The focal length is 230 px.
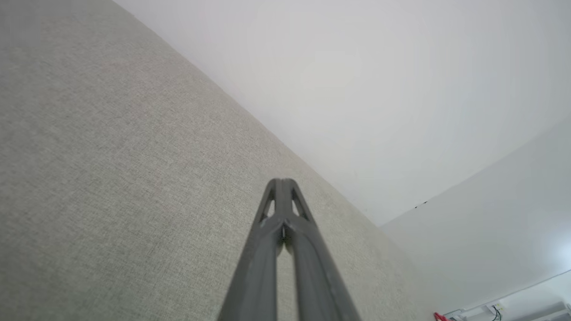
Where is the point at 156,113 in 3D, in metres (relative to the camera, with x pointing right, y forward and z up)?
(-0.146, 0.260, 0.054)

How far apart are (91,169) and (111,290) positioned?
91 mm

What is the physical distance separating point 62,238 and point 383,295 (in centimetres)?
40.4

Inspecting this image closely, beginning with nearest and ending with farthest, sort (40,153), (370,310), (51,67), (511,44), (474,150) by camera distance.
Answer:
(40,153) → (51,67) → (370,310) → (511,44) → (474,150)

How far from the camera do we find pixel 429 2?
45.9cm

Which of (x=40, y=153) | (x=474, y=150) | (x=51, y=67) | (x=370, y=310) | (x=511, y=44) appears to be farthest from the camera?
(x=474, y=150)

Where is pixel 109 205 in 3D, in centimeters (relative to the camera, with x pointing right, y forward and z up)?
(-13.2, 17.3, -3.3)

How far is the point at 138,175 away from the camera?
0.202 meters

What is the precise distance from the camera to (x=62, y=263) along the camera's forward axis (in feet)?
0.455

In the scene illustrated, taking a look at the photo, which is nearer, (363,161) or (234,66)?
(234,66)

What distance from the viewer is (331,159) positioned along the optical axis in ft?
2.342

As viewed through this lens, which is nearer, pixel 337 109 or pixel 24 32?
pixel 24 32

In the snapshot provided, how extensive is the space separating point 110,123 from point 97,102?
1.05 inches

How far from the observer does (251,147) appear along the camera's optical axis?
35.9cm

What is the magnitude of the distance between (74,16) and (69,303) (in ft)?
1.077

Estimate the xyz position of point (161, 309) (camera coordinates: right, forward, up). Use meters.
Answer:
(-0.086, 0.163, -0.103)

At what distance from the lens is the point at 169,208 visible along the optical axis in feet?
0.672

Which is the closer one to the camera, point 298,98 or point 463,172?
point 298,98

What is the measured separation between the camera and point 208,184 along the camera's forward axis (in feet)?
0.821

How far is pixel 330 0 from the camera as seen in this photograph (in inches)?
18.55

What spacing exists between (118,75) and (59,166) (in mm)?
139

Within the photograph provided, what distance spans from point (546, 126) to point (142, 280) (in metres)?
0.974

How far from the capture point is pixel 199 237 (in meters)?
0.209
